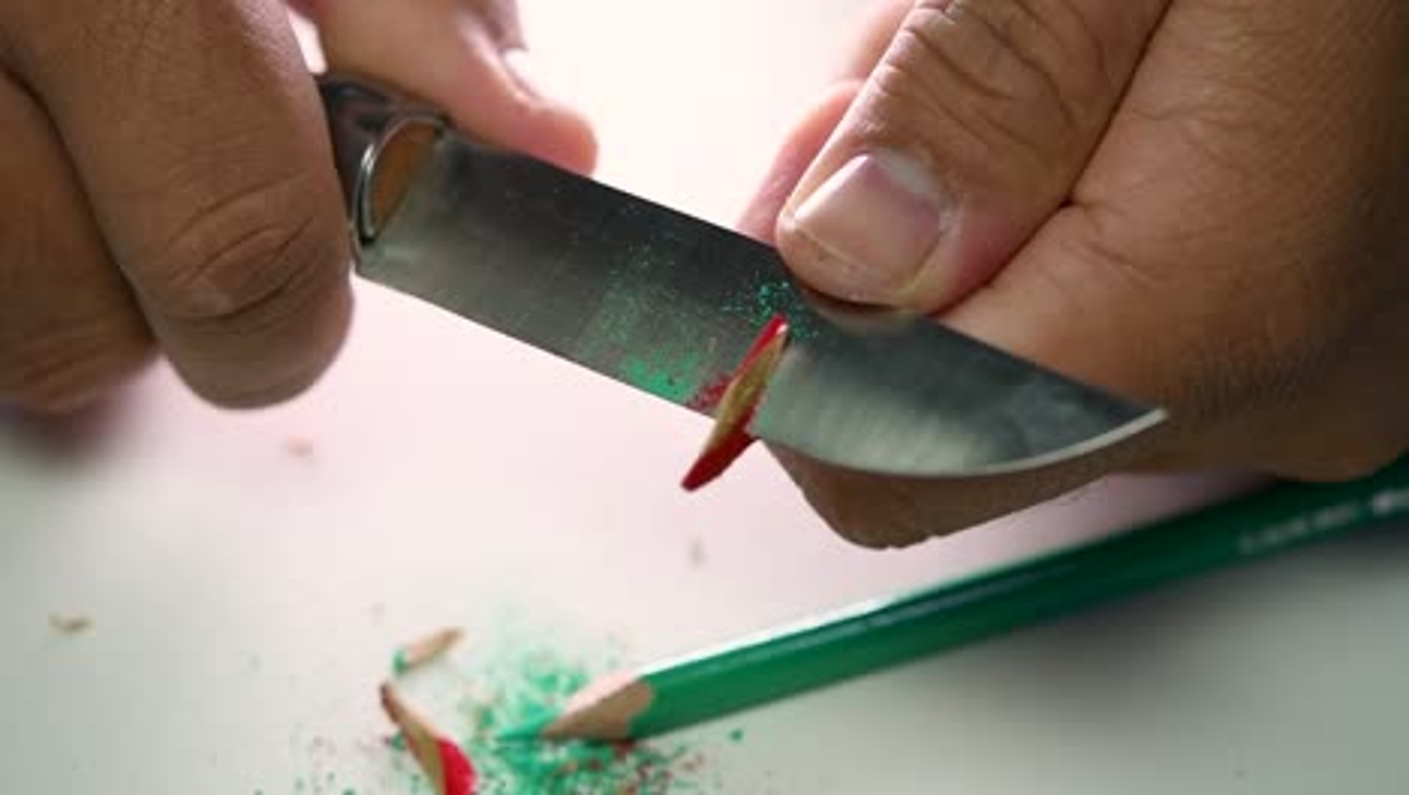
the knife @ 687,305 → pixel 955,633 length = 64 mm
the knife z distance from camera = 254 mm
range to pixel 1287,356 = 270 mm
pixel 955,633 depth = 297 mm
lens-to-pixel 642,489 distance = 316 mm
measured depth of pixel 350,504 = 309 mm
